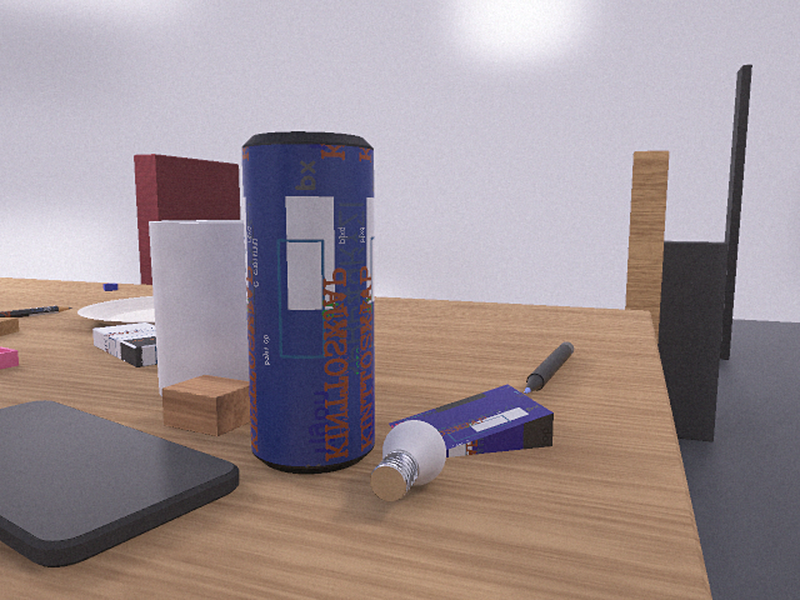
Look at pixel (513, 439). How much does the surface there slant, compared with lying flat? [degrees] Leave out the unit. 90
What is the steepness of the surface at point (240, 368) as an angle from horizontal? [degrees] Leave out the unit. 90
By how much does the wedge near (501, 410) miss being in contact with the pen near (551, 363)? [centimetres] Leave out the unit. 2.3
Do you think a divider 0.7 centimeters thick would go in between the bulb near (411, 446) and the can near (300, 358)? Yes.
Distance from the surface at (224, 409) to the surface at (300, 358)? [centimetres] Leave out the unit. 7.7
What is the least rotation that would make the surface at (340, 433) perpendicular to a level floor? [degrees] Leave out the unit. 0
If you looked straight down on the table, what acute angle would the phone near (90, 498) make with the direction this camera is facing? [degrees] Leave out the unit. 55
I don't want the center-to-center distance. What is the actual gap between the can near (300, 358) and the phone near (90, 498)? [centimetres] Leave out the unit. 1.3
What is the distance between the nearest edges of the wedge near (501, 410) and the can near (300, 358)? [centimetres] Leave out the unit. 1.5
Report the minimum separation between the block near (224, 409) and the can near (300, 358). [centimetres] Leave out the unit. 2.5
